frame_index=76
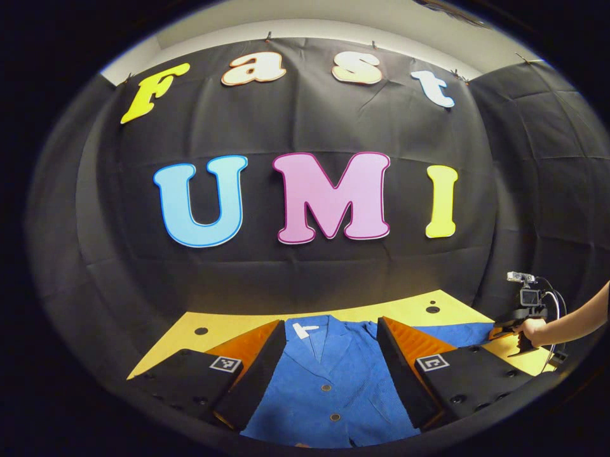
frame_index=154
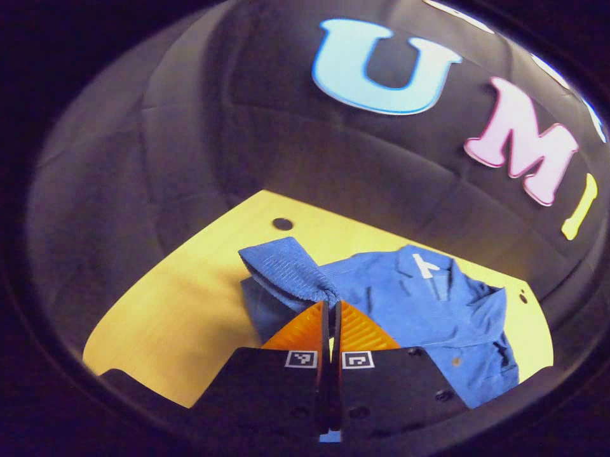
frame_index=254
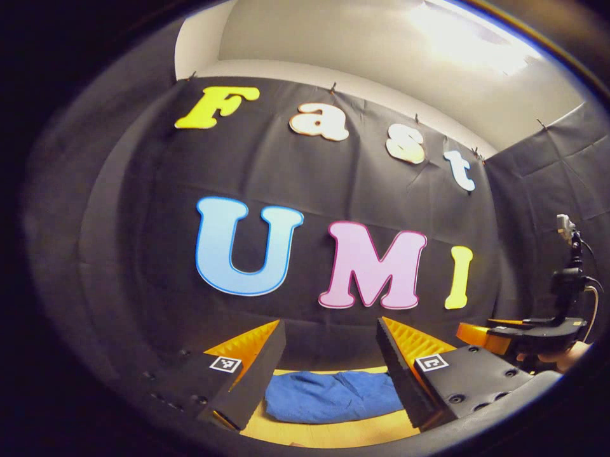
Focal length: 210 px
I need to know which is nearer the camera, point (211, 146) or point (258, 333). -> point (258, 333)
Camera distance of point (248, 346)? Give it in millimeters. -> ~91 mm
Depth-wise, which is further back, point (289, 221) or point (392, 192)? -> point (392, 192)
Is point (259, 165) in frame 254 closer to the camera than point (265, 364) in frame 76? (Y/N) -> N
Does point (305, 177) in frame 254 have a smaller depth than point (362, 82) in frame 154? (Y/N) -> N
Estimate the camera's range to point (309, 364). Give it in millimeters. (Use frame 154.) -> ~65 mm
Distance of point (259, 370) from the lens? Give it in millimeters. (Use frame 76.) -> ~75 mm
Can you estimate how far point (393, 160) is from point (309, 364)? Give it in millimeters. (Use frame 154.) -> ~400 mm
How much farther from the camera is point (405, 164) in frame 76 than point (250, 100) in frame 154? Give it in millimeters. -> 198 mm
